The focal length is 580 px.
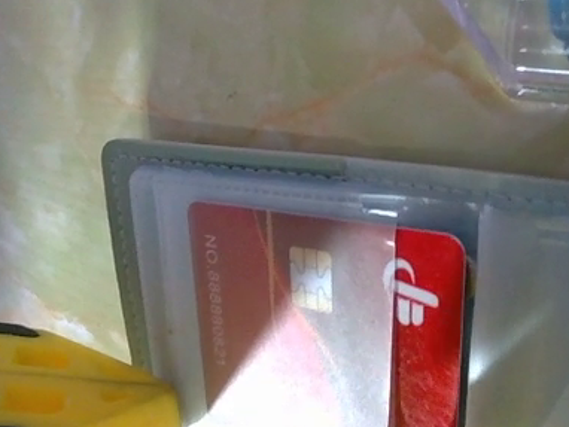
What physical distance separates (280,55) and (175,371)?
0.230ft

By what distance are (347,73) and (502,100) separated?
0.026 metres

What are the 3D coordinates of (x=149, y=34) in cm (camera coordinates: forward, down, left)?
(12.2, -3.6, 2.7)

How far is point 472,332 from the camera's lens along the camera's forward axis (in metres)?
0.081

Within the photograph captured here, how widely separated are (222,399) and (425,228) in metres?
0.061

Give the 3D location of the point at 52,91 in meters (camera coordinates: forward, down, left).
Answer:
(0.147, -0.029, 0.055)

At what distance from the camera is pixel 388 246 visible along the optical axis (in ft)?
0.284

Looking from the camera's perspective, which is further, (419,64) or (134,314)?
(134,314)

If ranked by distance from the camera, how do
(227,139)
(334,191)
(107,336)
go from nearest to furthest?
(334,191) < (227,139) < (107,336)

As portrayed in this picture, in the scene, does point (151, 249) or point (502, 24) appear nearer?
point (502, 24)

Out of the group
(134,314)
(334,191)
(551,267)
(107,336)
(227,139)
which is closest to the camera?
(551,267)

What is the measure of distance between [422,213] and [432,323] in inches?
0.66

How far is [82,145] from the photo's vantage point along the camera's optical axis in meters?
0.145

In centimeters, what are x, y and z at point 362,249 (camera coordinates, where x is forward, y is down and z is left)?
(9.0, 0.6, -1.2)

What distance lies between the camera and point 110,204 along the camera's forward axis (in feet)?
0.434

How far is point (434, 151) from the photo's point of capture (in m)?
0.088

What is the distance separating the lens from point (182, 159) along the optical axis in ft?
0.396

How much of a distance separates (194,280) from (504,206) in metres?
0.063

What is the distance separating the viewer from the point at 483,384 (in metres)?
0.081

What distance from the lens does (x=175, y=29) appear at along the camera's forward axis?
0.117 meters

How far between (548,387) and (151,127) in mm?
93

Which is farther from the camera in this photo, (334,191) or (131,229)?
(131,229)

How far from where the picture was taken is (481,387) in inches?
3.22
